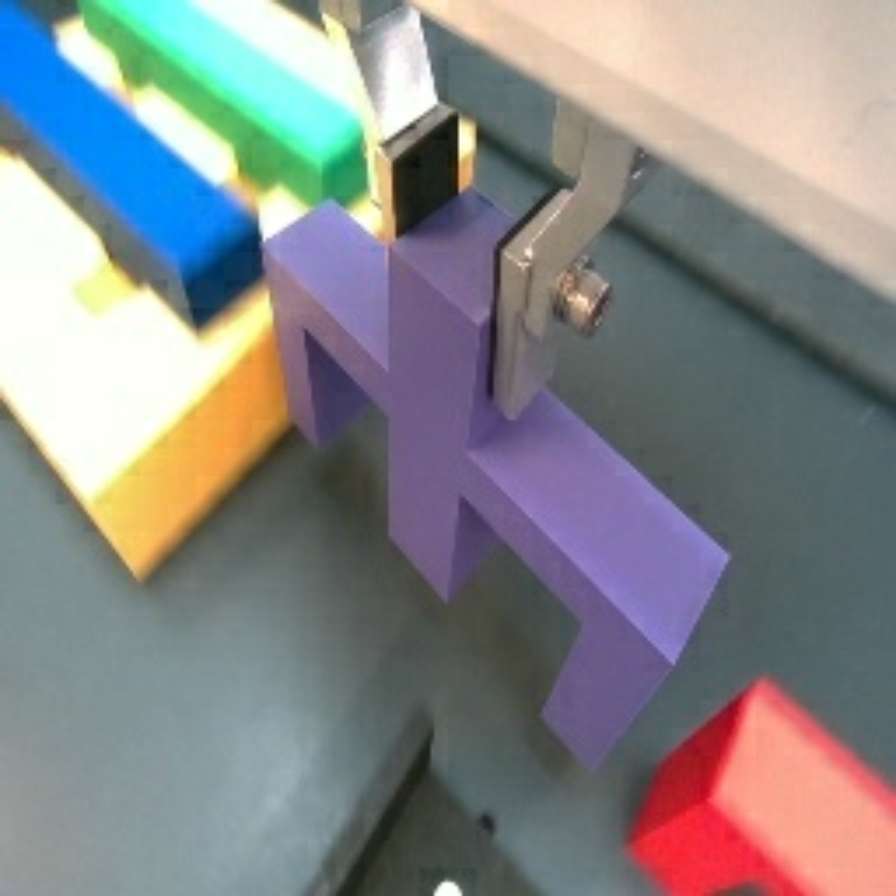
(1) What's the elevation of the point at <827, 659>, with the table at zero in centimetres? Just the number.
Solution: 0.0
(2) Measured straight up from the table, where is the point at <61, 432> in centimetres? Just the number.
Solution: 5.4
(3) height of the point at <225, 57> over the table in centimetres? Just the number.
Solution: 8.0
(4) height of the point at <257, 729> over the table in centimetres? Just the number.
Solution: 0.0
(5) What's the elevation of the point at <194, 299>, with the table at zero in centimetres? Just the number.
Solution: 6.9
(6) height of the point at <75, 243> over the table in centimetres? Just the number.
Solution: 5.3
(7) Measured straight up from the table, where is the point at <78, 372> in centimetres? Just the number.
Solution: 5.4
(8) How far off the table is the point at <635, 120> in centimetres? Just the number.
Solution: 18.0
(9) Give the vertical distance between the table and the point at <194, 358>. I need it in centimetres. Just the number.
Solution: 5.4
